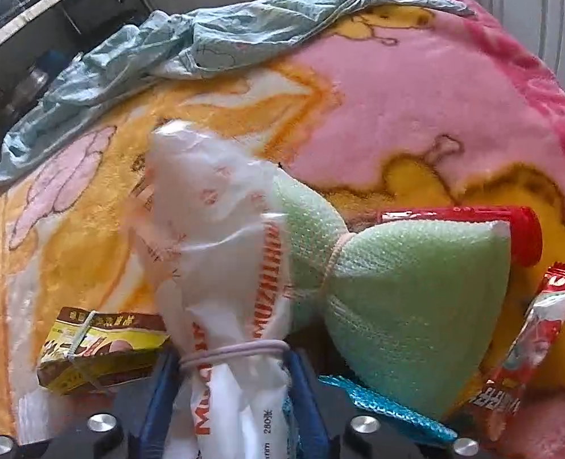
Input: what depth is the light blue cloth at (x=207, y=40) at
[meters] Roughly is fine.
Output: 0.36 meters from the camera.
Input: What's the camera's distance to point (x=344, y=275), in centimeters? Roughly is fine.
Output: I'd estimate 14 centimeters.
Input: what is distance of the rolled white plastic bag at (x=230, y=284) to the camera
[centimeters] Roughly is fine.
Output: About 10 centimeters.
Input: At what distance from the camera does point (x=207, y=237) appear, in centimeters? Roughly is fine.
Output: Its depth is about 11 centimeters.
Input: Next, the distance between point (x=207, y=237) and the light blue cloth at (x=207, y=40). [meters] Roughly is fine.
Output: I get 0.34 meters.
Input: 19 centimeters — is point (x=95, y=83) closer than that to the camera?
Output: no
